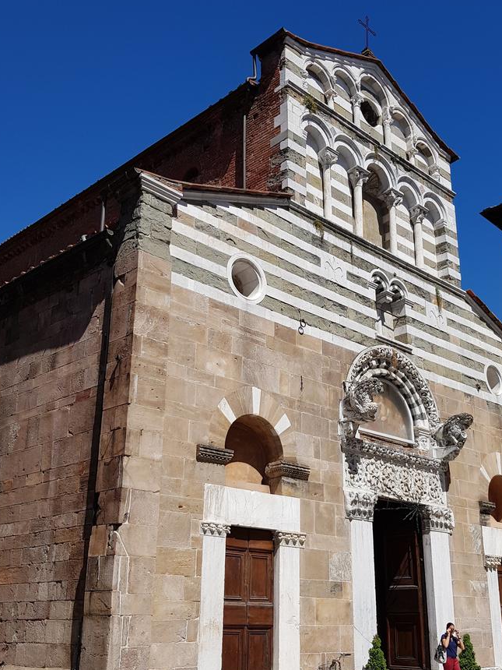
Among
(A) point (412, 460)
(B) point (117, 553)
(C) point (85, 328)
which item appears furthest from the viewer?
(A) point (412, 460)

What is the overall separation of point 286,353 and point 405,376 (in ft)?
11.8

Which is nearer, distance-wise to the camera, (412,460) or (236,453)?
(236,453)

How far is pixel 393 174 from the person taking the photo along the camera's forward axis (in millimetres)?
18067

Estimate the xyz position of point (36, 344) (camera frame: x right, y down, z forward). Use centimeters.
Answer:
(-369, 17, 1328)

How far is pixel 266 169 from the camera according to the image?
15.7m

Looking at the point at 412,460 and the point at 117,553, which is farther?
the point at 412,460

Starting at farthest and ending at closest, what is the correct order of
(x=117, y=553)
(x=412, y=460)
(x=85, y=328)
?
(x=412, y=460)
(x=85, y=328)
(x=117, y=553)

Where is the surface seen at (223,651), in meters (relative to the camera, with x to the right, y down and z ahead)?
(-0.40, 4.63, 11.09)

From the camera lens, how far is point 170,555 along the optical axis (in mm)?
10514

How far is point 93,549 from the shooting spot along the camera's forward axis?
10.2 m

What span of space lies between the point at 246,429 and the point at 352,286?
4323mm

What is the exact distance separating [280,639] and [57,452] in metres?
4.48

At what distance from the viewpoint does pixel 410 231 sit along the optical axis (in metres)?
18.3

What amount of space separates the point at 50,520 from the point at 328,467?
186 inches

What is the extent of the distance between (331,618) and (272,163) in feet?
28.8

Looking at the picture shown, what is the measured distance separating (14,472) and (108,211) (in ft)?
25.0

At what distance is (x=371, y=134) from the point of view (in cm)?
1806

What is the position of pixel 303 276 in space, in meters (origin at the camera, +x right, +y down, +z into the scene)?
(0.98, -1.10, 14.27)

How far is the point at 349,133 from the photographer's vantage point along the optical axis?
17.2 m

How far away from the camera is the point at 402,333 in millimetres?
16313

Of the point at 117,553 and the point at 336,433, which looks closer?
the point at 117,553

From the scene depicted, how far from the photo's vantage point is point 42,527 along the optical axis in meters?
11.7
